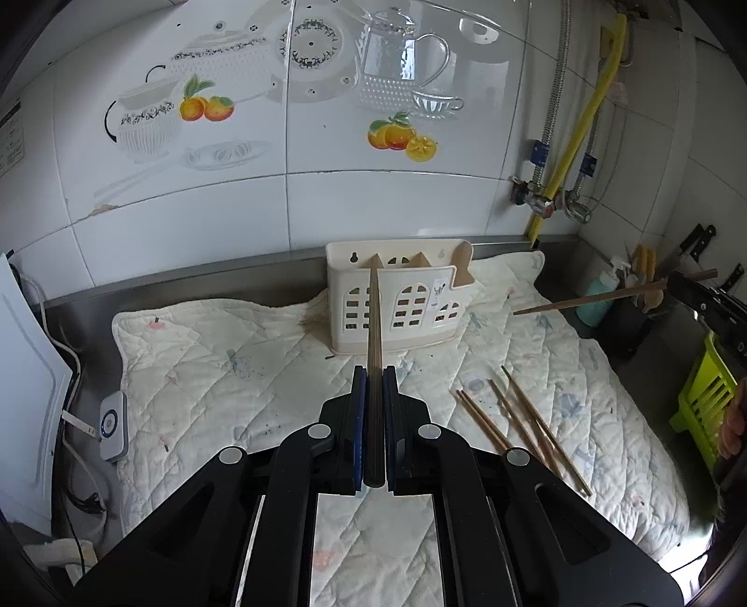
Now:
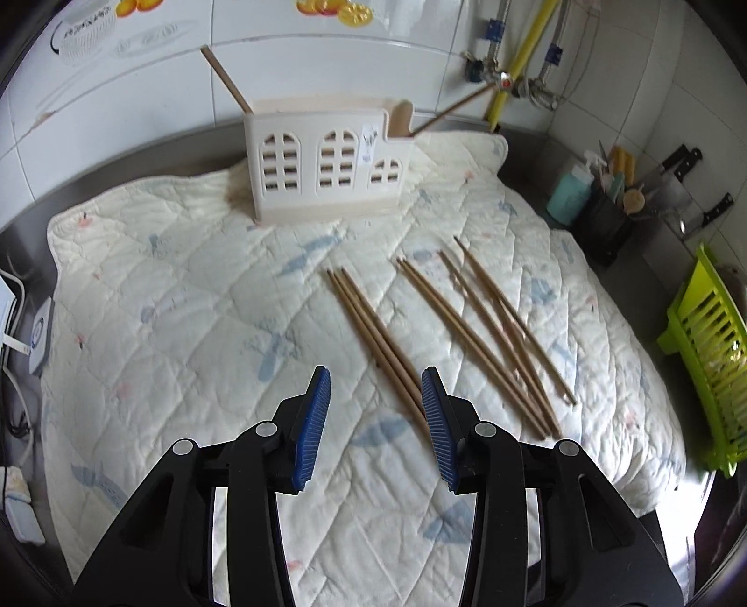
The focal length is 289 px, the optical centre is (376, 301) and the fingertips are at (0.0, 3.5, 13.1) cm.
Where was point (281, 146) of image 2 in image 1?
[364, 297]
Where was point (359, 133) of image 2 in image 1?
[431, 286]
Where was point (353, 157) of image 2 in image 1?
[423, 304]
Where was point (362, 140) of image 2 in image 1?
[433, 291]
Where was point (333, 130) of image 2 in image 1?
[410, 285]
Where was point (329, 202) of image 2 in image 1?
[399, 339]
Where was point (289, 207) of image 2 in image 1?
[364, 341]
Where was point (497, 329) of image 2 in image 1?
[533, 445]
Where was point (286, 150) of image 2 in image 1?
[368, 300]
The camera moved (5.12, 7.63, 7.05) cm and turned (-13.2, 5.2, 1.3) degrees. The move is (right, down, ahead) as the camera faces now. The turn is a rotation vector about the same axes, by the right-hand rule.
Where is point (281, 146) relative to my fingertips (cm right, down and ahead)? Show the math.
Match in image 1: (364, 297)
Lens distortion: too large to triangulate
Estimated depth ≈ 25.0 cm
Right of the camera ≈ -9.6 cm
Down from the camera ≈ -15.7 cm
From the fingertips = (right, down, depth) − fingertips = (-9.6, -15.7, 25.0) − (0.0, 3.5, 13.1) = (-9.6, -19.2, 11.9) cm
Between the fingers? no
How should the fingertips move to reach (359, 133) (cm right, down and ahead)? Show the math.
Match in image 1: (431, 286)
Lens distortion: too large to triangulate
Estimated depth ≈ 26.3 cm
Right of the camera ≈ -1.7 cm
Down from the camera ≈ -17.5 cm
From the fingertips = (right, down, depth) − fingertips = (-1.7, -17.5, 26.3) − (0.0, 3.5, 13.1) = (-1.7, -21.0, 13.2) cm
Between the fingers? no
